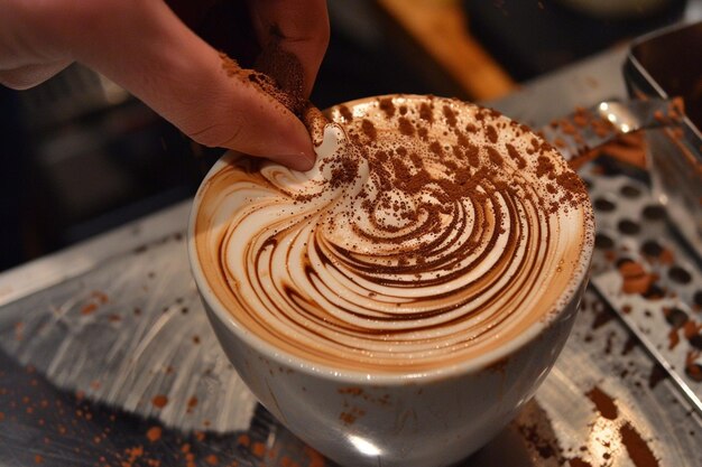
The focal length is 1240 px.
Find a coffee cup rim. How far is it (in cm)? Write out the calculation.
Pixel: (386, 376)
Edge pixels: (201, 296), (557, 319)
Apparent size = √((557 - 201)² + (319 - 296)²) = 357 px
True size ≈ 8.7 cm
Distance from the camera = focal length × true size / apparent size = 1240 × 8.7 / 357 = 30.2 cm
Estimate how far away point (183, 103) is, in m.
0.31
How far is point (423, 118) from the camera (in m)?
0.37
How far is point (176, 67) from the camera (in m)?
0.30
